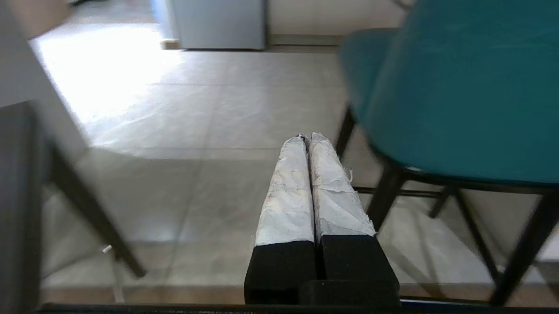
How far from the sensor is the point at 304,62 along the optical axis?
1.887m

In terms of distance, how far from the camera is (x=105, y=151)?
1.187 meters

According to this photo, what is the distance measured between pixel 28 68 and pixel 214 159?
0.664 metres

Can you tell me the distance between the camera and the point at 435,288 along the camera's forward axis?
774 mm

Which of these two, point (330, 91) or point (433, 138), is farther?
point (330, 91)

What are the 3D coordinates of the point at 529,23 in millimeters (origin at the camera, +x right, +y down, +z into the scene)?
(179, -98, 201)

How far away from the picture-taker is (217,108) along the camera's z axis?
1.457 meters

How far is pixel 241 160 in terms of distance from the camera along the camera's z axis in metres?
1.158

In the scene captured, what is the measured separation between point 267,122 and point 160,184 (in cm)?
56.8

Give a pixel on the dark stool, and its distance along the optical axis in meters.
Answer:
[26, 196], 0.288 meters

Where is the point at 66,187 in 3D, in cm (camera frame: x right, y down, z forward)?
(-36.0, 4.5, 47.7)

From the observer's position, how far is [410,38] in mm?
263

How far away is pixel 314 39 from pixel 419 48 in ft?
6.476

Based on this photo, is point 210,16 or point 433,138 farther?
point 210,16

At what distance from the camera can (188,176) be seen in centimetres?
108.5

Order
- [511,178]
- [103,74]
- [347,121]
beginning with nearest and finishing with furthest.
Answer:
[511,178] < [347,121] < [103,74]

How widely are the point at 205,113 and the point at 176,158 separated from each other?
34.6 cm

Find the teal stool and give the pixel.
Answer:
(463, 87)

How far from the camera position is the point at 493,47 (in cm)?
22.1
